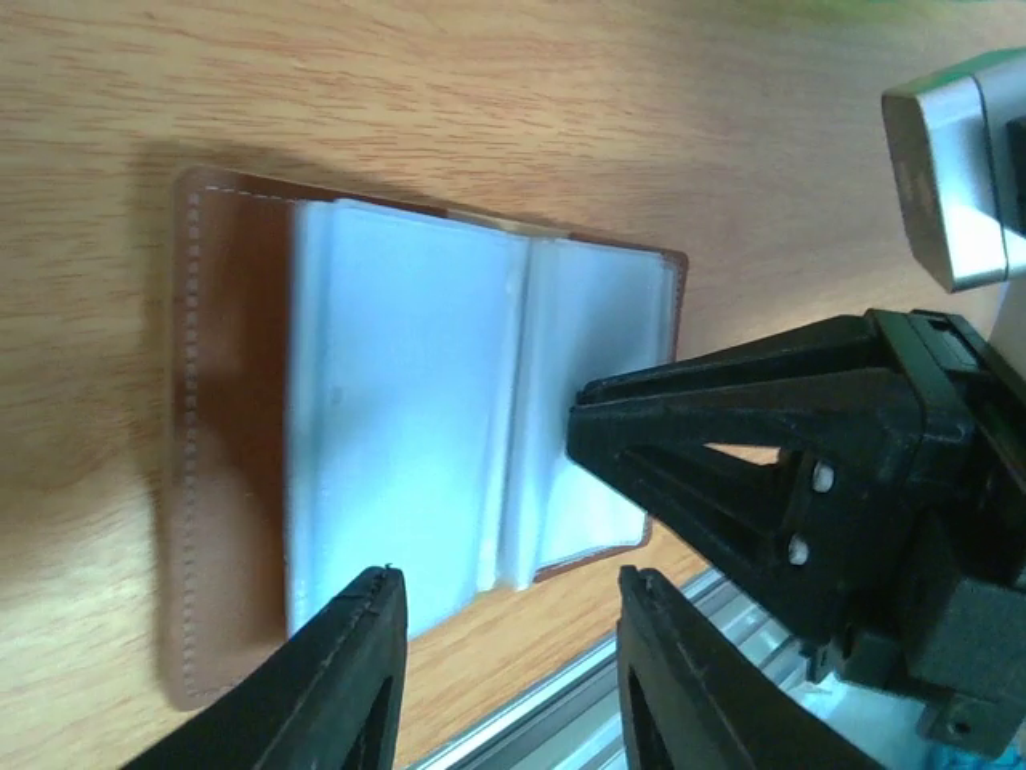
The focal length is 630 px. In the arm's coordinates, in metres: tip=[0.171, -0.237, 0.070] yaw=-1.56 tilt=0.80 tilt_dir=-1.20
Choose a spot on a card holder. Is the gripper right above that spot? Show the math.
Card holder: at (222, 501)
Going straight down, the gripper lands at: (346, 506)
Gap right in the picture ≈ -0.022 m
Gap up in the picture ≈ 0.004 m
Picture right, in the arm's axes = (cos(yaw), sin(yaw)) = (cos(-1.56), sin(-1.56)) = (0.011, -1.000)
Picture up, in the arm's axes = (-sin(yaw), cos(yaw)) = (1.000, 0.011)
Move = gap right · picture right + gap up · picture up = -0.022 · (0.011, -1.000) + 0.004 · (1.000, 0.011) = (0.004, 0.022) m
Goal = tip + move = (0.171, -0.237) + (0.004, 0.022) = (0.175, -0.215) m
Distance to move = √(0.004² + 0.022²) = 0.022 m
Lined up (within 0.02 m)? 0.022 ≥ 0.02, so no
